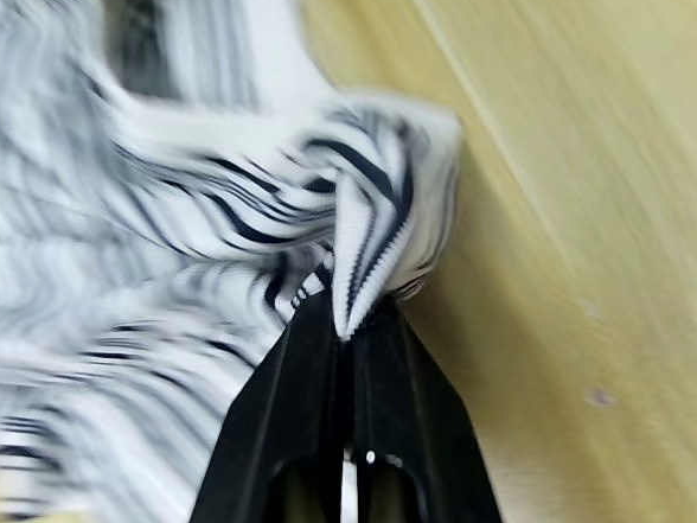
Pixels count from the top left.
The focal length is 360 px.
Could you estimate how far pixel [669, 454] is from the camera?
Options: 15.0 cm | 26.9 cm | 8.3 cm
8.3 cm
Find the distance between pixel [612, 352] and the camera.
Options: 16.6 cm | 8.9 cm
8.9 cm
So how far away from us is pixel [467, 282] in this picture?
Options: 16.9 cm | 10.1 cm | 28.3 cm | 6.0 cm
10.1 cm
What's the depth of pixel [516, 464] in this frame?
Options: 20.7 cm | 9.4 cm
9.4 cm
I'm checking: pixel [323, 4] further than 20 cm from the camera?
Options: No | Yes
No
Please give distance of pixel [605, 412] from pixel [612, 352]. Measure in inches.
0.6 in
